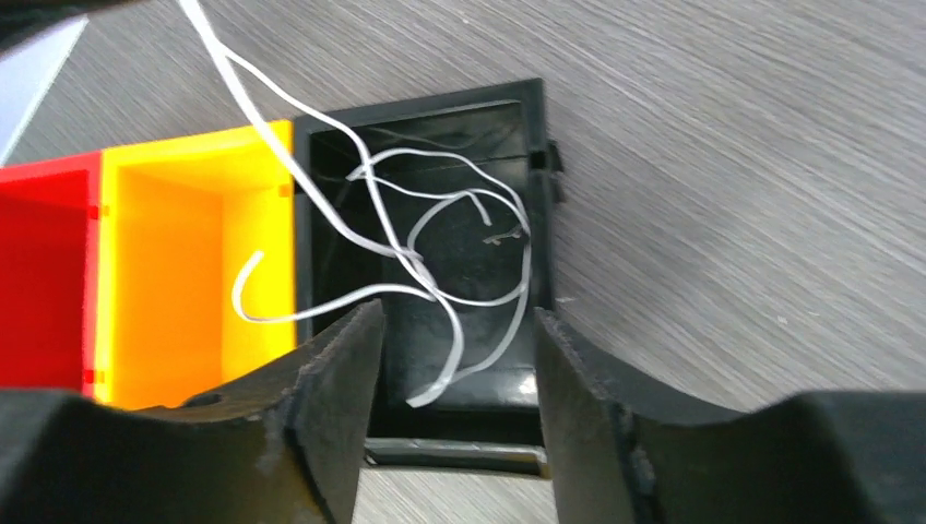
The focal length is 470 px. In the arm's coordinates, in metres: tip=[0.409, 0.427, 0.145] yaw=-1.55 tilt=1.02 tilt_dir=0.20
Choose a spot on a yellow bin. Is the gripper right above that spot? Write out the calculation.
Yellow bin: at (198, 190)
Where the gripper would land: (521, 317)
Offset right in the picture ≈ -0.204 m
Offset up in the picture ≈ 0.080 m
Picture right, in the arm's axes = (cos(yaw), sin(yaw)) = (cos(-1.55), sin(-1.55)) = (0.021, -1.000)
Picture up, in the arm's axes = (-sin(yaw), cos(yaw)) = (1.000, 0.021)
Move = offset right × picture right + offset up × picture up = -0.204 × (0.021, -1.000) + 0.080 × (1.000, 0.021) = (0.076, 0.206) m
Goal = tip + move = (0.409, 0.427) + (0.076, 0.206) = (0.485, 0.633) m
Distance to move = √(0.076² + 0.206²) = 0.220 m
Lined up (within 0.02 m)? 0.220 ≥ 0.02, so no
